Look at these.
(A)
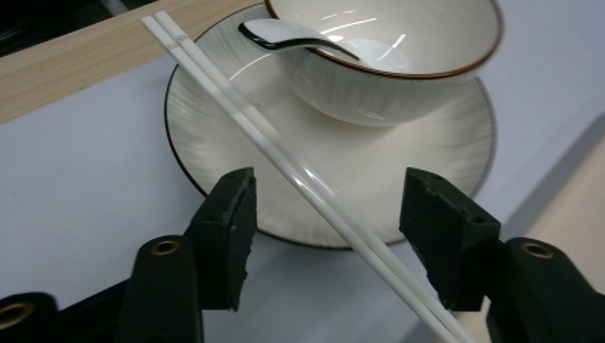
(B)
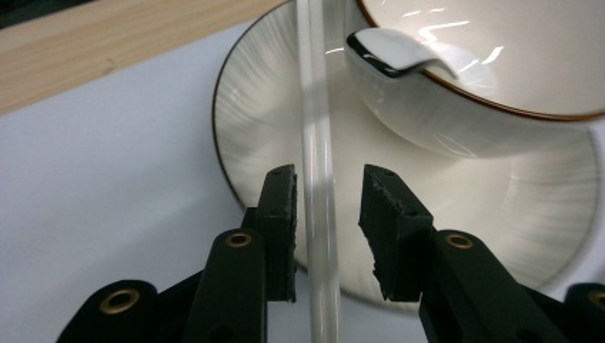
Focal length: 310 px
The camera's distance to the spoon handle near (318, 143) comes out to 11.6 cm.
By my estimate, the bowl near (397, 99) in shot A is 13.3 cm from the camera.
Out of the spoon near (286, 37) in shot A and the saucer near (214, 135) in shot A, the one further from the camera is the saucer.
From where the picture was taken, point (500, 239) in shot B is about 14.2 cm away.
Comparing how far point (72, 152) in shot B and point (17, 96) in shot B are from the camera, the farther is point (17, 96) in shot B.
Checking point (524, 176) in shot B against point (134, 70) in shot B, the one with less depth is point (524, 176) in shot B.
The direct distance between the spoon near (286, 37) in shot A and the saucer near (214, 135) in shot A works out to 9.2 cm.
